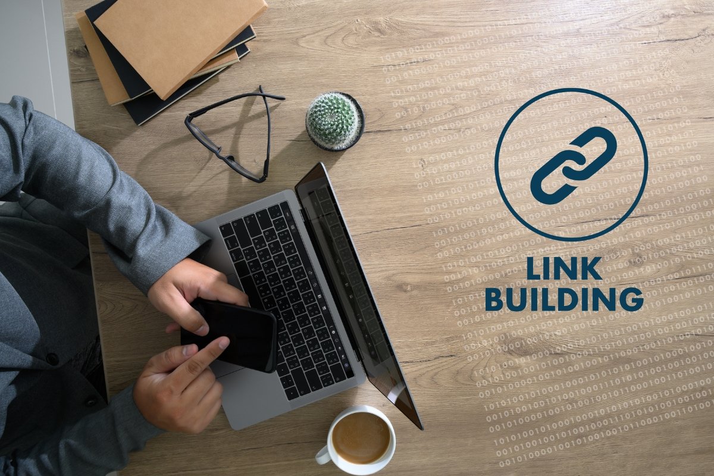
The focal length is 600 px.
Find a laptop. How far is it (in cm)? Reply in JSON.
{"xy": [302, 303], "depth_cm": 88.2}
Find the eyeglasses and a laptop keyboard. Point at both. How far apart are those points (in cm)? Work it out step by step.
Eyeglasses: at (218, 149), depth ≈ 89.1 cm
Laptop keyboard: at (288, 298), depth ≈ 88.3 cm
Gap across the image ≈ 24.3 cm
Depth gap = 89.1 − 88.3 = 0.8 cm
Total distance = √(gap across the image² + depth gap²) = √(24.3² + 0.8²) = 24.3 cm
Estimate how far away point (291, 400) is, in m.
0.89
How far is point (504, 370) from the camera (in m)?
0.92
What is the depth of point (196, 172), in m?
0.91
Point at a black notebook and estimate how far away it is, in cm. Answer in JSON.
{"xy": [159, 105], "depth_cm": 89.5}
